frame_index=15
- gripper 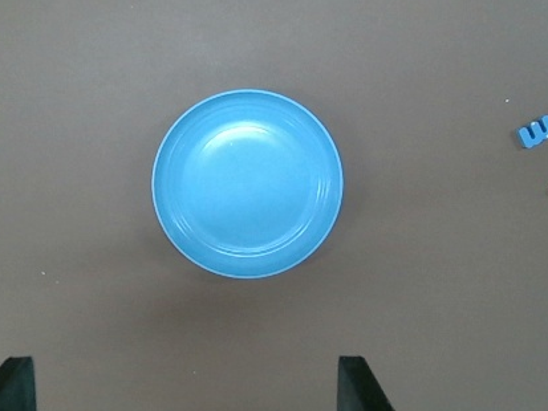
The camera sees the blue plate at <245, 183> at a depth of 55.1 cm.
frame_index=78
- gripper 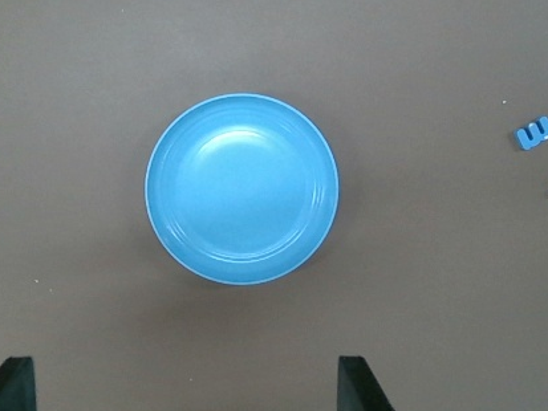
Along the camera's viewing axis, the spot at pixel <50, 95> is 50.9 cm out.
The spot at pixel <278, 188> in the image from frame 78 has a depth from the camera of 54.8 cm.
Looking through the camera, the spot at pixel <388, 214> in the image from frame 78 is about 57.3 cm away.
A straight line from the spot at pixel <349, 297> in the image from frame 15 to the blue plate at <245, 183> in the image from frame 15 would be 17.4 cm long.
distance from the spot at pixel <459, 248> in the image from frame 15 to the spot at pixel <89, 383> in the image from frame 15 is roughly 44.1 cm
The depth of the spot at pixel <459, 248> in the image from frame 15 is 59.6 cm.
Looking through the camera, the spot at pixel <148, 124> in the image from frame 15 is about 53.4 cm away.
